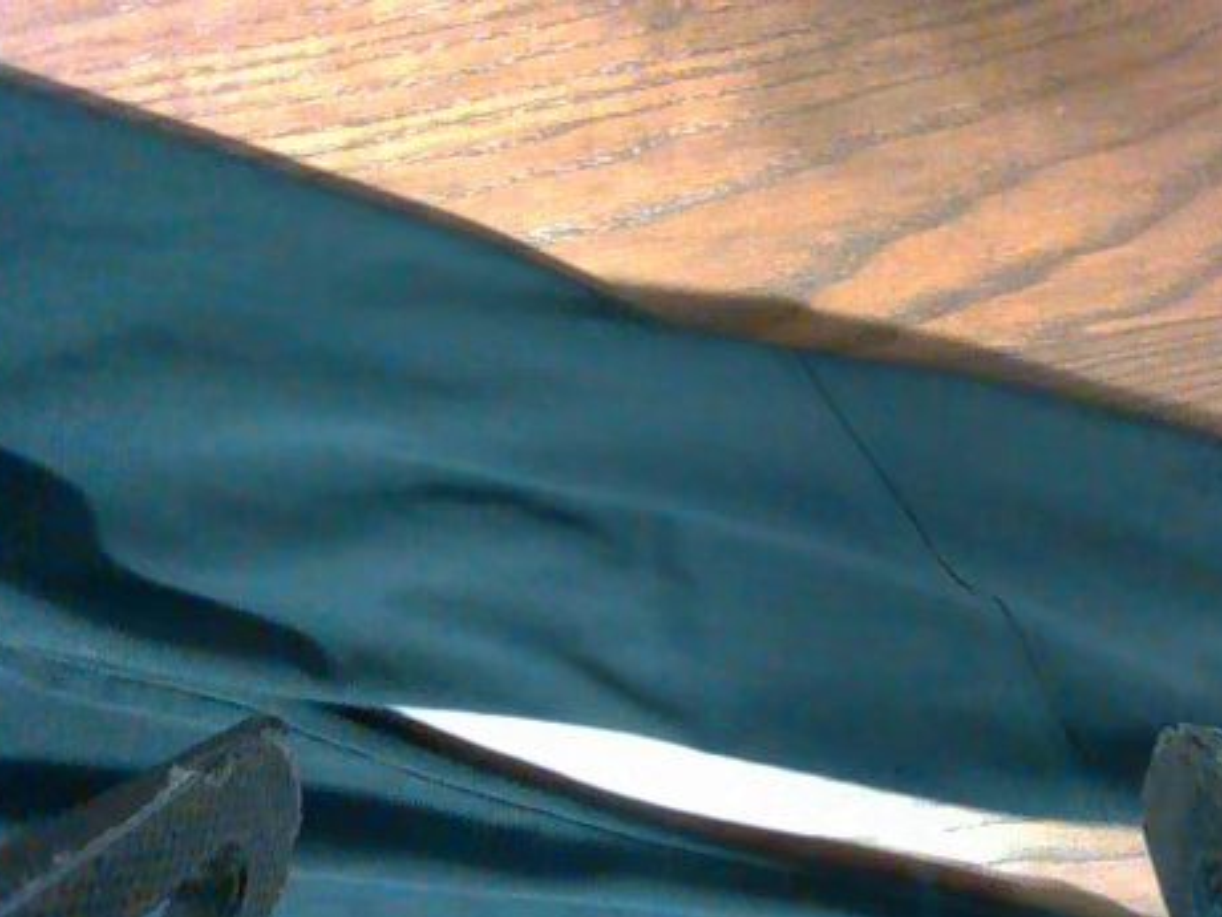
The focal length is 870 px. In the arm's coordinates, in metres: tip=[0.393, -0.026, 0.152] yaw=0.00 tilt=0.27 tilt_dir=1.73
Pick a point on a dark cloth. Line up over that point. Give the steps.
Dark cloth: pixel (309, 469)
Going straight down, the gripper lands at: (745, 507)
Offset right in the image ≈ -0.131 m
Offset up in the image ≈ 0.010 m
Image right, in the arm's axes = (cos(yaw), sin(yaw)) = (cos(0.00), sin(0.00)) = (1.000, 0.000)
Image up, in the arm's axes = (-sin(yaw), cos(yaw)) = (0.000, 1.000)
Move = offset right × image right + offset up × image up = -0.131 × (1.000, 0.000) + 0.010 × (0.000, 1.000) = (-0.131, 0.010) m
Goal = tip + move = (0.393, -0.026) + (-0.131, 0.010) = (0.262, -0.016) m
Distance to move = √((-0.131)² + 0.010²) = 0.131 m
Already lined up (within 0.02 m)? 0.131 ≥ 0.02, so no
